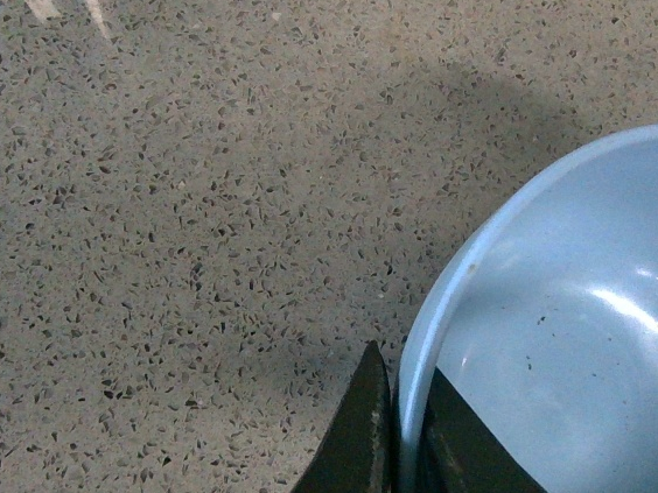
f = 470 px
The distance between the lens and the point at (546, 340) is 12.9 cm.
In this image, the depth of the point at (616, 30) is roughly 17.7 cm.
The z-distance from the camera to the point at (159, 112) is 14.7 cm.
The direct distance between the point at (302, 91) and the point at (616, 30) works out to 12.6 cm.
